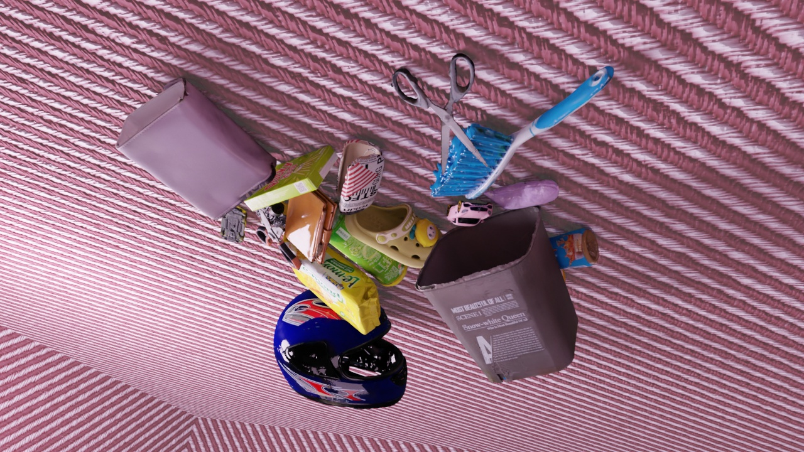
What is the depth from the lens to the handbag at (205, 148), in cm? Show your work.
Edges: (142, 105), (246, 197)
True span across the line of sight ≈ 21.7 cm
Apparent span = sqrt((246 - 142)^2 + (197 - 105)^2) = 139 px
Focal length ≈ 580 px
Depth = focal length * true span / apparent span = 580 * 21.7 / 139 = 90.5 cm
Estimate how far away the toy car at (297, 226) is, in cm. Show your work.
Edges: (257, 211), (336, 210)
True span across the line of sight ≈ 15.0 cm
Apparent span = sqrt((336 - 257)^2 + (211 - 210)^2) = 79 px
Depth = focal length * true span / apparent span = 580 * 15.0 / 79 = 110.1 cm
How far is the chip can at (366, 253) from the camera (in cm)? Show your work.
Edges: (333, 225), (401, 281)
True span across the line of sight ≈ 16.7 cm
Apparent span = sqrt((401 - 333)^2 + (281 - 225)^2) = 88 px
Depth = focal length * true span / apparent span = 580 * 16.7 / 88 = 110.1 cm
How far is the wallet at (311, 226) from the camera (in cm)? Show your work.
Edges: (318, 189), (318, 263)
True span across the line of sight ≈ 12.9 cm
Apparent span = 263 - 189 = 74 px
Depth = focal length * true span / apparent span = 580 * 12.9 / 74 = 101.1 cm
